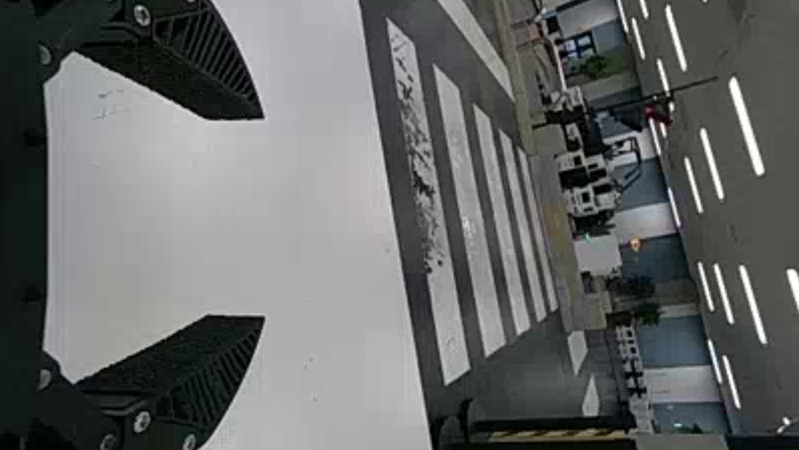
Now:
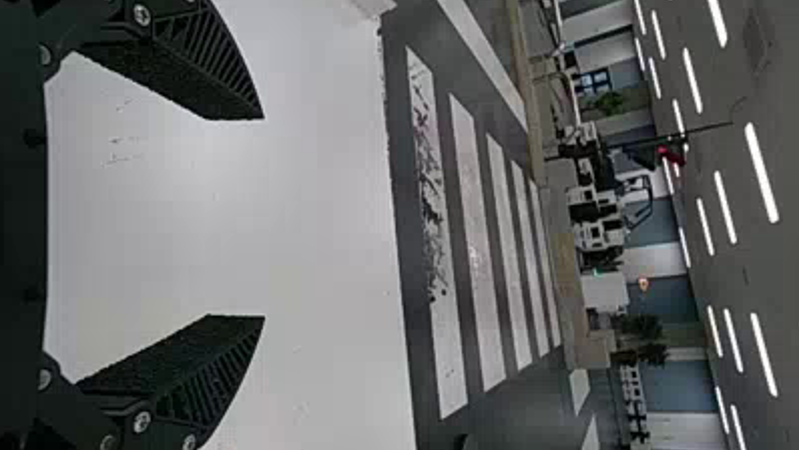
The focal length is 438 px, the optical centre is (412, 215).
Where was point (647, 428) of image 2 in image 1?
[644, 384]
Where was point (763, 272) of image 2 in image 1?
[751, 225]
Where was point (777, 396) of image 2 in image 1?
[767, 345]
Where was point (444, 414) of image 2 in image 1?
[448, 381]
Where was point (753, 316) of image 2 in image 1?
[742, 269]
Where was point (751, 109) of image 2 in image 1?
[735, 63]
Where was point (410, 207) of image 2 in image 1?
[402, 181]
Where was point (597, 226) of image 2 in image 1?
[587, 190]
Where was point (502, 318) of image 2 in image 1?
[499, 286]
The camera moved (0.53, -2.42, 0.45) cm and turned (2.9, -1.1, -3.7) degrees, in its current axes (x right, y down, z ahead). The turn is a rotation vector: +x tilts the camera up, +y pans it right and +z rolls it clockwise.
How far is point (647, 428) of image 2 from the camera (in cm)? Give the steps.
In image 1: (644, 384)
Lens distortion: small
With the camera's turn undone = (644, 384) rotated by (-2.9, 1.1, 3.7) degrees = (648, 427)
Parallax in x = 648 - 647 = 1 px, too small to triangulate
Depth ~ 1292.4 cm
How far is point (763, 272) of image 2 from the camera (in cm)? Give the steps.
In image 1: (751, 225)
Lens distortion: small
With the camera's turn undone = (751, 225) rotated by (-2.9, 1.1, 3.7) degrees = (764, 270)
Parallax in y = 270 - 272 = -2 px, too small to triangulate
Depth ~ 603.8 cm
